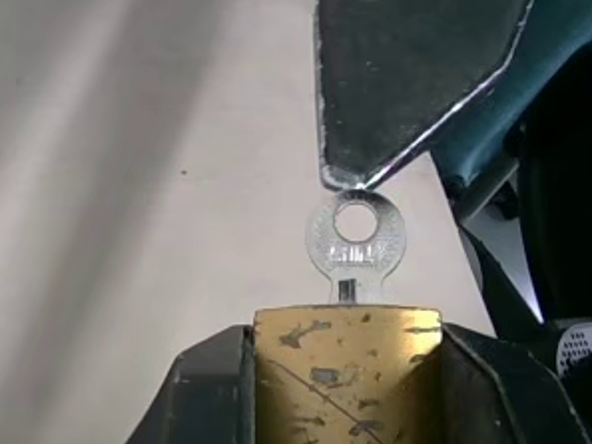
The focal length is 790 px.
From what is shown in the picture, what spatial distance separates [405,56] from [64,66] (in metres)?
0.106

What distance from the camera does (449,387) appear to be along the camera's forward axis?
3.39 inches

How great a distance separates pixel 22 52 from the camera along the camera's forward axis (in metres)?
0.177

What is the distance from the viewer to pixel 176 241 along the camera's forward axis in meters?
0.177

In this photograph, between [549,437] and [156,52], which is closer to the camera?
[549,437]

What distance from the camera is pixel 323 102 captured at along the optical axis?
0.102 m

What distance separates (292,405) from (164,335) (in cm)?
8.1

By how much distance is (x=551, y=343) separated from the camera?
0.343 metres

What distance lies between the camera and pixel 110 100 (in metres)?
0.186

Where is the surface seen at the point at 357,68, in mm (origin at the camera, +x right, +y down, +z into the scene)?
(8, -19, 102)

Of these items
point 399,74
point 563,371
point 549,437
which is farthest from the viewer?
point 563,371

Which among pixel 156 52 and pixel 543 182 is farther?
pixel 543 182

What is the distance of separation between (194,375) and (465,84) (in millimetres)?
50

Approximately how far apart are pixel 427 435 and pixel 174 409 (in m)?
0.030

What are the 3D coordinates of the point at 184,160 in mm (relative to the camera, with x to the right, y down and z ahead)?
(-27, -15, 190)

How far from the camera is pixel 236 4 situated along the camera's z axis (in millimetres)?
229

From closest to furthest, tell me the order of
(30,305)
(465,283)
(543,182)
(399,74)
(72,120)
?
(399,74), (30,305), (72,120), (465,283), (543,182)

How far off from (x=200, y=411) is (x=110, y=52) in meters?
0.138

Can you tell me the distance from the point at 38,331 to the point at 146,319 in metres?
0.023

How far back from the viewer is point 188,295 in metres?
0.171

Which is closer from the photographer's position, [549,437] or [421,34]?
[549,437]

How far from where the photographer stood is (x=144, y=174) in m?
0.181

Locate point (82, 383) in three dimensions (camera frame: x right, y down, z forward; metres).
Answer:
(-0.041, 0.031, 0.146)
